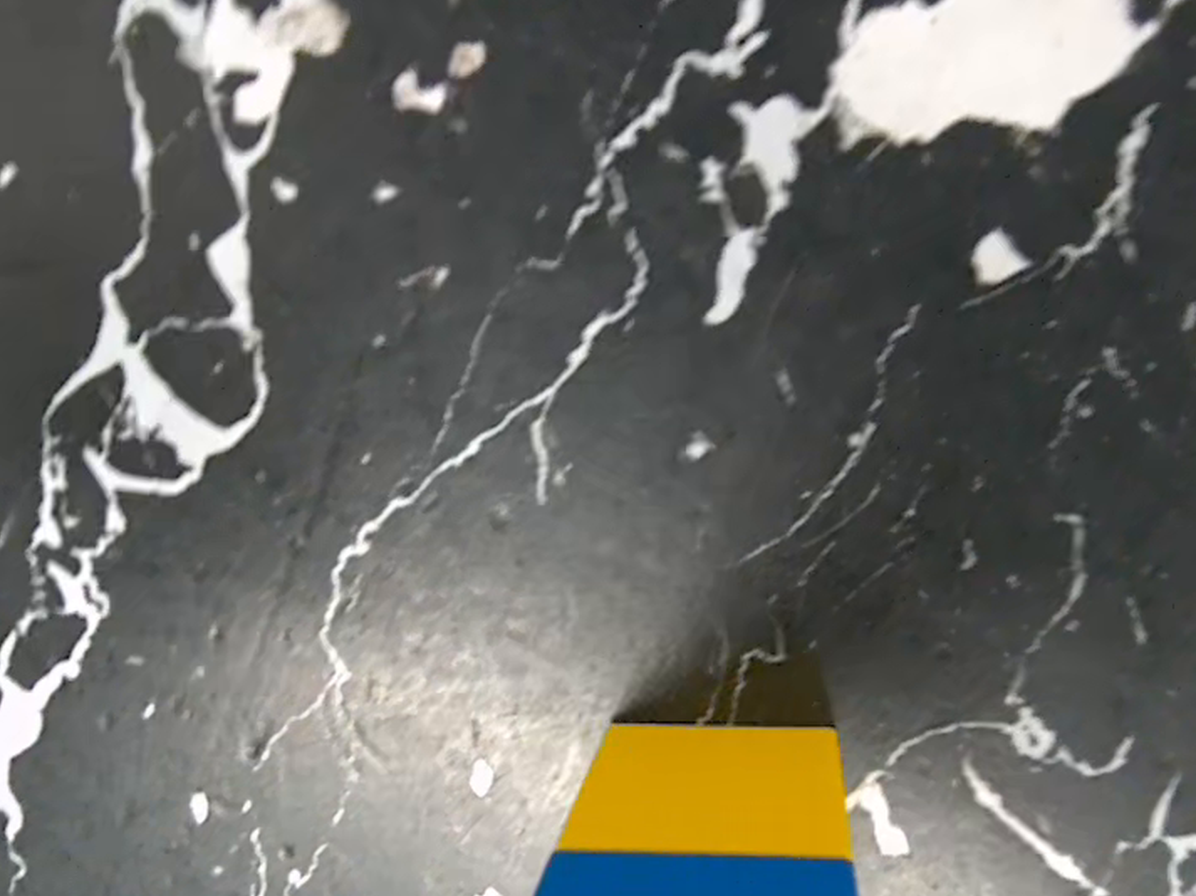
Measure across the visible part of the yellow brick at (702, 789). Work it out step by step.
Actual span ~ 3.0 cm
Edges: (582, 786), (844, 794)
Apparent span = sqrt((844 - 582)**2 + (794 - 786)**2) = 262 px
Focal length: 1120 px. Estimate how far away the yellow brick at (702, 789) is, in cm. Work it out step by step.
Depth = focal length * actual span / apparent span = 1120 * 3.0 / 262 = 12.8 cm
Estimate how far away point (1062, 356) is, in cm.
14.0
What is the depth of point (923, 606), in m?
0.148
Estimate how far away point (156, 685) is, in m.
0.162
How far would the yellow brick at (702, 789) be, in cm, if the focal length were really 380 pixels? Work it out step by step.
Depth = focal length * actual span / apparent span = 380 * 3.0 / 262 = 4.4 cm
